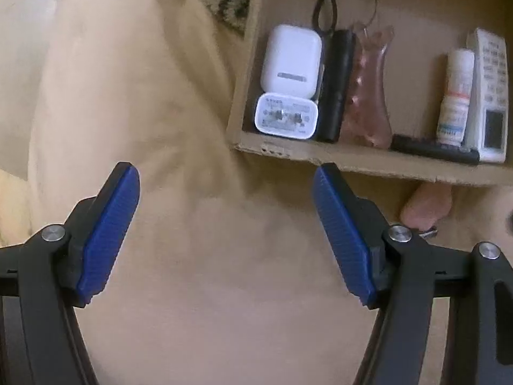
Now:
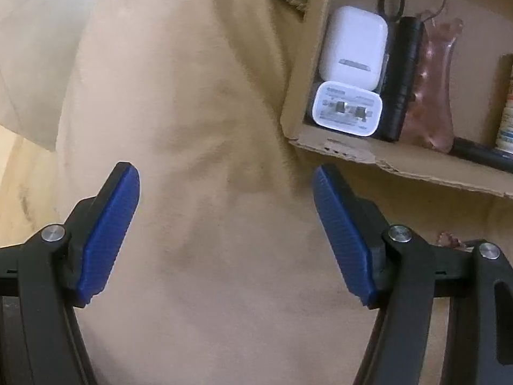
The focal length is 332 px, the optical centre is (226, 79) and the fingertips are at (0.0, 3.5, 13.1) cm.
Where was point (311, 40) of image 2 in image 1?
[246, 57]
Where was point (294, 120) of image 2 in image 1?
[234, 129]
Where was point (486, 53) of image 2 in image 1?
[420, 55]
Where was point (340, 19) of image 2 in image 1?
[277, 37]
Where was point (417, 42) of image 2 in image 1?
[350, 52]
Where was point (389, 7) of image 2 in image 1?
[323, 22]
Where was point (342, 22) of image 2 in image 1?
[279, 39]
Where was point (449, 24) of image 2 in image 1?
[380, 32]
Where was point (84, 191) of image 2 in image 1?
[60, 207]
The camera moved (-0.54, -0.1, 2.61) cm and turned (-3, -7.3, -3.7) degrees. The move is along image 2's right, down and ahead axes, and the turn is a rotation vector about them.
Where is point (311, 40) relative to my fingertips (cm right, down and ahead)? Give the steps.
Match in image 1: (246, 57)
Lens distortion: too large to triangulate
Depth ~ 13.8 cm
Right of the camera ~ 3.7 cm
Down from the camera ~ -1.7 cm
Offset = (right, down, depth) - fingertips = (3.7, -1.7, 13.8) - (0.0, 3.5, 13.1) = (3.7, -5.2, 0.7) cm
Would closing now pinch that exact spot? no
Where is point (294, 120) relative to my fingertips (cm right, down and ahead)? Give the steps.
Match in image 1: (234, 129)
Lens distortion: too large to triangulate
Depth ~ 14.0 cm
Right of the camera = (x - centre x) * depth / focal length = (294 - 226) * 14.0 / 332 = 2.9 cm
Down from the camera = (y - centre y) * depth / focal length = (120 - 79) * 14.0 / 332 = 1.7 cm
Offset = (right, down, depth) - fingertips = (2.9, 1.7, 14.0) - (0.0, 3.5, 13.1) = (2.9, -1.8, 0.9) cm
Would closing now pinch that exact spot? maybe
